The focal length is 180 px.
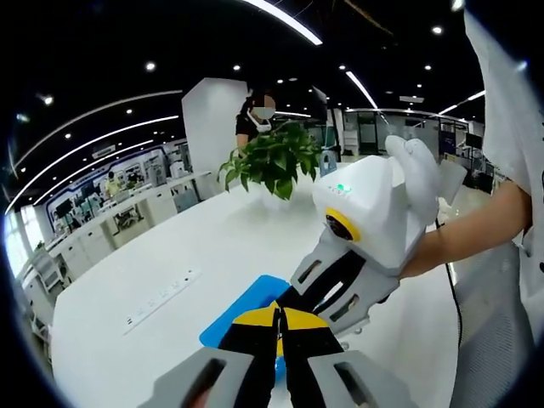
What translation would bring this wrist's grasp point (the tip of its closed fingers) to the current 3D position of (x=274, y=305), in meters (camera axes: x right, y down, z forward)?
(-0.008, 0.021, 0.035)

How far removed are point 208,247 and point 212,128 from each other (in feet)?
9.23

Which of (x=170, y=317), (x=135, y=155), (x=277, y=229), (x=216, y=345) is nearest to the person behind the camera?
(x=216, y=345)

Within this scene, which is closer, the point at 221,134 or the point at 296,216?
the point at 296,216

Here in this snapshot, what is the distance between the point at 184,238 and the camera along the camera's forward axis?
0.61 metres

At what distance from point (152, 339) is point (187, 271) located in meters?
0.22

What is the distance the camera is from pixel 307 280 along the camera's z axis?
14.8 centimetres

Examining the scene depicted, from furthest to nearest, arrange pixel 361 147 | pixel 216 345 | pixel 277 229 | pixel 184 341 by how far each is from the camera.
pixel 361 147 → pixel 277 229 → pixel 184 341 → pixel 216 345

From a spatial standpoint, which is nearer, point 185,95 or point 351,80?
point 185,95

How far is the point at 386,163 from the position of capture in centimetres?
9.1

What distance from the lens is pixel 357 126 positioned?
490.2 centimetres

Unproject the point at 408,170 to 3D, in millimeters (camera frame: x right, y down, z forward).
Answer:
(72, -27, 79)

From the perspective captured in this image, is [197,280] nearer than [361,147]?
Yes

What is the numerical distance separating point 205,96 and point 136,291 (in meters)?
3.17

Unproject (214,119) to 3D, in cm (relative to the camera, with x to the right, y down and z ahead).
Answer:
(-110.5, -166.5, 254.3)

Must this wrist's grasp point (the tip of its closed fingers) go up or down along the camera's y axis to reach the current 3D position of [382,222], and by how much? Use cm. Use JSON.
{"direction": "up", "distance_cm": 5.7}

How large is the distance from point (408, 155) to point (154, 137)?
5946 mm

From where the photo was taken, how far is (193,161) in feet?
10.59

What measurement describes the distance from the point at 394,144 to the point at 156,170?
3361 millimetres

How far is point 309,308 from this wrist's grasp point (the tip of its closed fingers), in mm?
45

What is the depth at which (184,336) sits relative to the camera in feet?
0.81

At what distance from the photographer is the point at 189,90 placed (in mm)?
2528

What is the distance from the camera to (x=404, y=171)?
0.08m

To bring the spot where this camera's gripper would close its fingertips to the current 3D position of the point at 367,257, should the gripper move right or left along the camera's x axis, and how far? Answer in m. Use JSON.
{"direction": "right", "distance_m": 0.058}

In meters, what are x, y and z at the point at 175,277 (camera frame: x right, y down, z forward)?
(-0.283, 0.159, 0.407)

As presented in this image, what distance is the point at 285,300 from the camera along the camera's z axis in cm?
14.9

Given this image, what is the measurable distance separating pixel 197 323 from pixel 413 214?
14.51 inches
